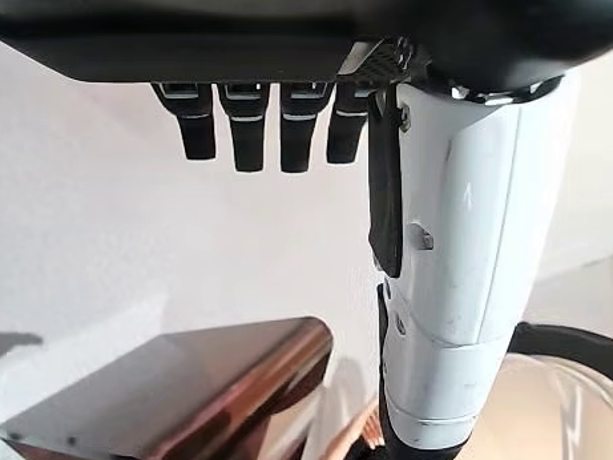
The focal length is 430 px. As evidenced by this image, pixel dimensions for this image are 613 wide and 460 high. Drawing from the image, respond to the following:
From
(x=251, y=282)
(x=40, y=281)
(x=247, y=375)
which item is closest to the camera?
(x=247, y=375)

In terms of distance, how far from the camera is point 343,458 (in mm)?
449

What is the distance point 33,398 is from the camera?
0.558 meters

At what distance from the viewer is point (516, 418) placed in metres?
0.688

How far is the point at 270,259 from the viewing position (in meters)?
0.985

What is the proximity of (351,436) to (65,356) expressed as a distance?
0.412 m

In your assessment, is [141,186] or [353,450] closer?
[353,450]

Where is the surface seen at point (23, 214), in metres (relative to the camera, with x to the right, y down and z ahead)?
(-0.419, -0.022, 0.607)

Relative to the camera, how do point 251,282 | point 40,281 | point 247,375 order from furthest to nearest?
point 251,282, point 40,281, point 247,375

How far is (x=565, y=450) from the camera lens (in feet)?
2.047

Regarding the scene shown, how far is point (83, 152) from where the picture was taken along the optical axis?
0.706 m

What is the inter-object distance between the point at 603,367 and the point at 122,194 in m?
0.806

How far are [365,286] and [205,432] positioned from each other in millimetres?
932

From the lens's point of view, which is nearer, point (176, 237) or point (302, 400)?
point (302, 400)

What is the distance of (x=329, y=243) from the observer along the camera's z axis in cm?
118.9

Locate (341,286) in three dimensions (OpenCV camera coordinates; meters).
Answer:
(0.090, 0.148, 1.166)

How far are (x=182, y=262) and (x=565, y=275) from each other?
165.4 cm

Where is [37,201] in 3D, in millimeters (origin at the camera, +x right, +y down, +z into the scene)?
(-411, -43, 627)

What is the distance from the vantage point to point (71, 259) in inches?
25.29

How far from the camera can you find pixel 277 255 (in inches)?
39.64

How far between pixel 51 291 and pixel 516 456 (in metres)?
0.697

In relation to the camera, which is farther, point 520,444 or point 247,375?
point 520,444

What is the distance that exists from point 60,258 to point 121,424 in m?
0.342
